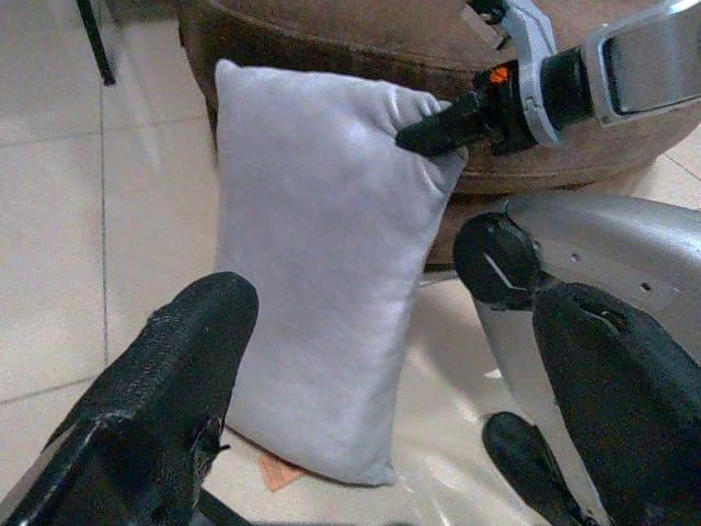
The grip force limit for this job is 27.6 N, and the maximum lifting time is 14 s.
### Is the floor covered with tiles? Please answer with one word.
Yes

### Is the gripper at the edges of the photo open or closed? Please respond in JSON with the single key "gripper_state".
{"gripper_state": "open"}

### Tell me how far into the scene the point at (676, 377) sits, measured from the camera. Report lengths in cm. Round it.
7

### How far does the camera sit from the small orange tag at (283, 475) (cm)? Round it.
54

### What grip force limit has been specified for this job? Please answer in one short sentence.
The specified grip force limit is 27.6 N.

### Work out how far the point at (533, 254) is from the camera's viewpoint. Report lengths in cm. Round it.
36

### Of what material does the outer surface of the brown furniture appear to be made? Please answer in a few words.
Suede-like fabric

